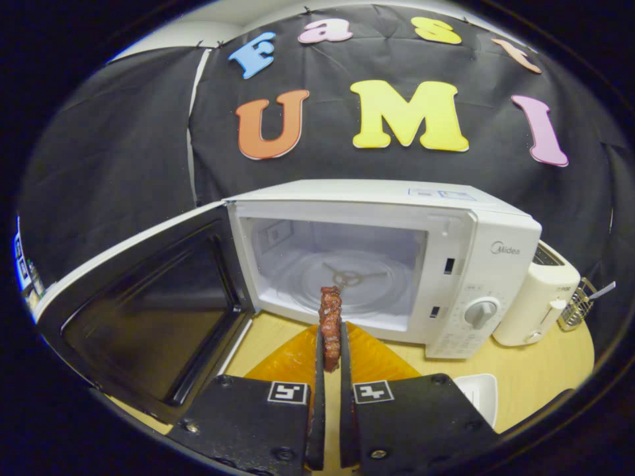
[request] i need the depth for the spot at (168, 280)
Use cm.
[reply] 19.9
[request] Of the two, the white microwave at (480, 244) and the spot at (326, 352), which is closest to the camera?
[reply] spot at (326, 352)
[request] In terms of depth, which comes first from the camera: the spot at (167, 147) or the spot at (251, 263)?
[reply] spot at (251, 263)
[request] Range to the spot at (442, 316) in cm?
[reply] 22.8
[request] camera to the spot at (456, 333) distance pls
Use cm.
[reply] 19.1
[request] How far off is the spot at (192, 314) from whoever took this picture in cm?
[reply] 23.2
[request] In three-dimensional space, how far apart are the white microwave at (480, 244) and the spot at (326, 352) in cm?
[reply] 16.8
